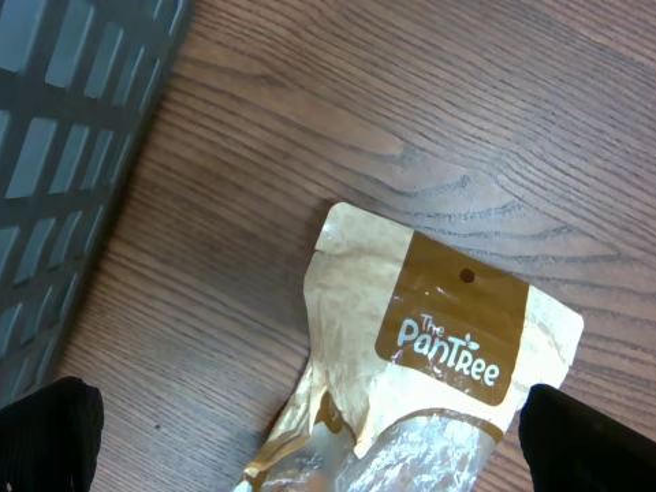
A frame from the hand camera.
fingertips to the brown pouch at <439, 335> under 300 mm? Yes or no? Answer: yes
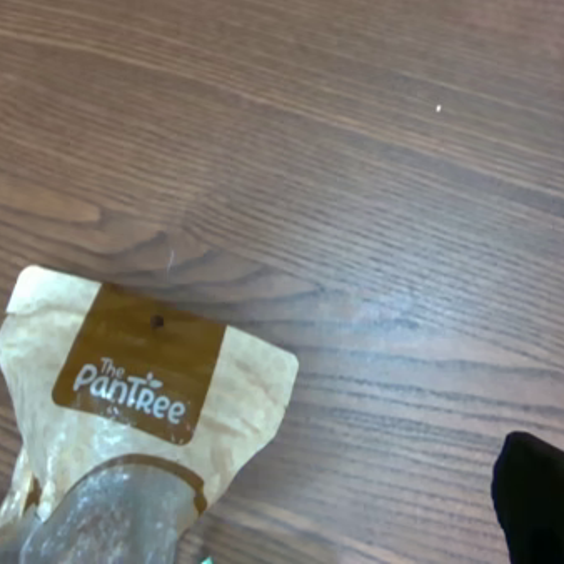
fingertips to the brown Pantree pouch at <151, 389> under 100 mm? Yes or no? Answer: no
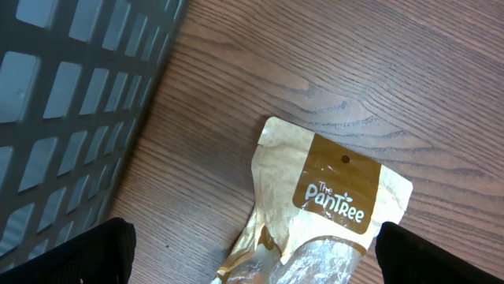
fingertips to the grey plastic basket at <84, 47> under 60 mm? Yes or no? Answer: no
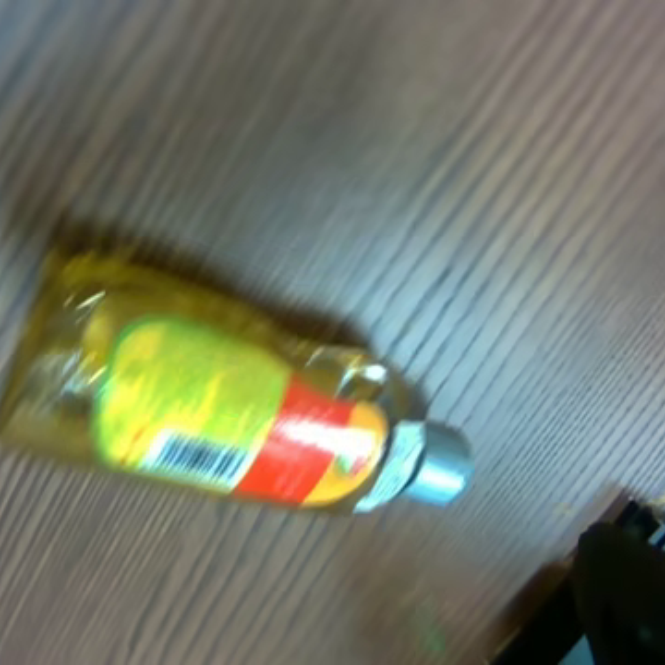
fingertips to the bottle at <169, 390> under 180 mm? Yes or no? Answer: yes
